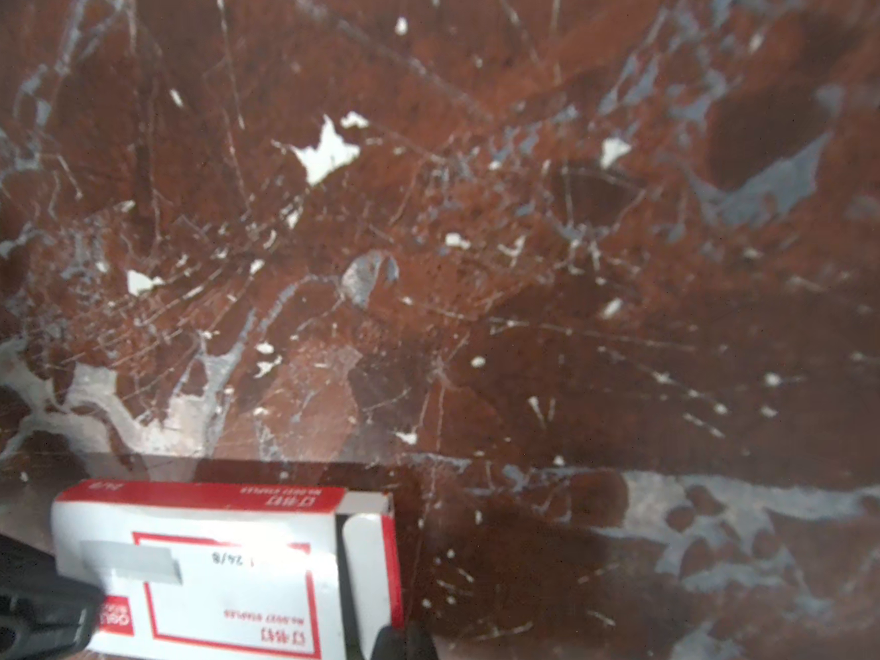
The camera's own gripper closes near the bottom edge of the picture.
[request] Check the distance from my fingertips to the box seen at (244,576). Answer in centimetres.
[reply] About 3.5 cm straight-line.
